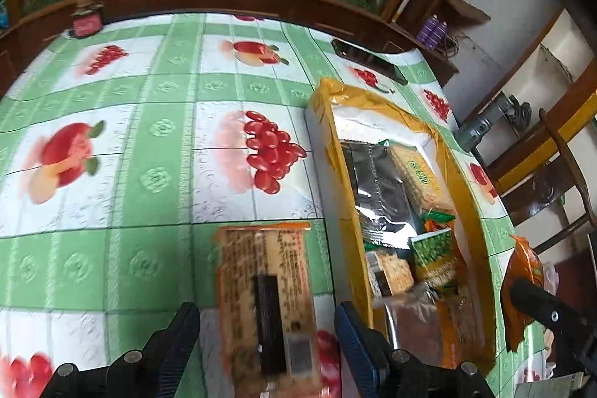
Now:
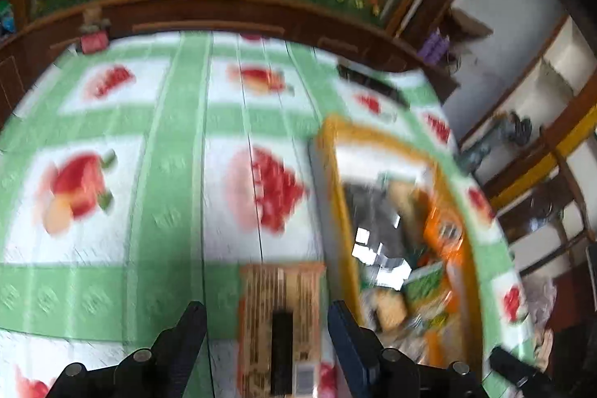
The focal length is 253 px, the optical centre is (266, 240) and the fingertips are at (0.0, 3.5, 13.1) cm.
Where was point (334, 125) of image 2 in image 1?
[329, 85]
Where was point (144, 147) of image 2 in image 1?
[133, 115]
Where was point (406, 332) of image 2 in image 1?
[415, 297]
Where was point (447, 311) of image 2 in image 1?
[457, 280]
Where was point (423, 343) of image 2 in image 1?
[433, 310]
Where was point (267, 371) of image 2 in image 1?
[255, 346]
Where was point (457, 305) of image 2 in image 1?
[466, 275]
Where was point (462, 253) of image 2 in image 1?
[468, 225]
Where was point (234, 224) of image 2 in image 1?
[225, 184]
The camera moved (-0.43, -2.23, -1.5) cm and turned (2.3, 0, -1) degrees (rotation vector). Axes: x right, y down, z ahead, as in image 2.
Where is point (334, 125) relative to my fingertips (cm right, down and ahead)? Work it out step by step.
Match in image 1: (329, 85)
Lens distortion: too large to triangulate
Depth by eye ~ 21.9 cm
Right of the camera ~ 6.5 cm
Down from the camera ~ -11.1 cm
From the fingertips = (right, down, depth) - fingertips = (6.5, -11.1, 21.9) - (0.0, 3.5, 13.1) = (6.5, -14.6, 8.8) cm
Between the fingers? no
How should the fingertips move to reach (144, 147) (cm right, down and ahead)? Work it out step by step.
Match in image 1: (133, 115)
Lens distortion: too large to triangulate
Depth by eye ~ 21.2 cm
Right of the camera ~ -11.8 cm
Down from the camera ~ -9.0 cm
From the fingertips = (right, down, depth) - fingertips = (-11.8, -9.0, 21.2) - (0.0, 3.5, 13.1) = (-11.8, -12.5, 8.1) cm
Between the fingers? no
